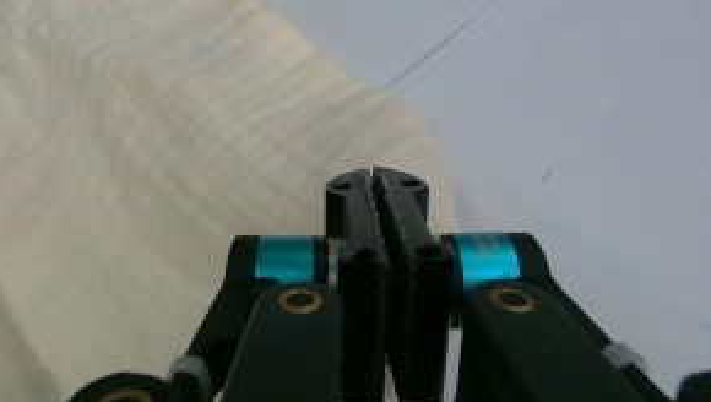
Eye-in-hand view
Q: In this image, is the point at (x=452, y=302) over 0.1 m away from the camera?
A: no
Q: depth from camera for the point at (x=185, y=150)
A: ~0.158 m
Q: Tell me how far it is between the point at (x=503, y=131) and the point at (x=452, y=302).
A: ~0.109 m
Q: Please determine whether the point at (x=503, y=131) is closer to the camera than the point at (x=57, y=319).
A: no
Q: How far into the scene is the point at (x=138, y=153), counting from the camera?
A: ~0.164 m
Q: How long would a straight line from the point at (x=442, y=109) to the point at (x=138, y=153) be?
A: ~0.101 m
